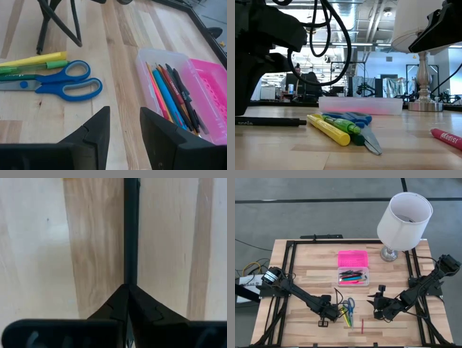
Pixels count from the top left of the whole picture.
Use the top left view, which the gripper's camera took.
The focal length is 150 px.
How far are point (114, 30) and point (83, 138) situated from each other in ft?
1.183

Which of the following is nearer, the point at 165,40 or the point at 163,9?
the point at 165,40

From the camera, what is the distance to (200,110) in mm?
304

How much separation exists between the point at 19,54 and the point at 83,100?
129 millimetres

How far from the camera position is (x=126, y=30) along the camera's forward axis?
403 millimetres

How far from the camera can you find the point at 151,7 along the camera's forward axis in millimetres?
549

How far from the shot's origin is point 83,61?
274 millimetres

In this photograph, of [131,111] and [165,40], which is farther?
[165,40]

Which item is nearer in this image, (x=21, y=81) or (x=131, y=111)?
(x=21, y=81)

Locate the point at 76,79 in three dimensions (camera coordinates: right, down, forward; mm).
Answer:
(-61, -9, 249)

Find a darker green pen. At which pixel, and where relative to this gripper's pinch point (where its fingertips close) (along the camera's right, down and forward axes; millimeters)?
[0,79], offset (-165, -27, 99)

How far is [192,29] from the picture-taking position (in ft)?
1.880

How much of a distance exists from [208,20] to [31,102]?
3981 millimetres

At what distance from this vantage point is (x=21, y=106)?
0.667ft

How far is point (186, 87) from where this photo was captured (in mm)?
341

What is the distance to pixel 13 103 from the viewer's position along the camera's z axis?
20.2 cm

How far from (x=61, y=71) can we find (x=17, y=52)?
79 mm

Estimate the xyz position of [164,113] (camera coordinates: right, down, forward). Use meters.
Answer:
(0.092, 0.051, 0.276)
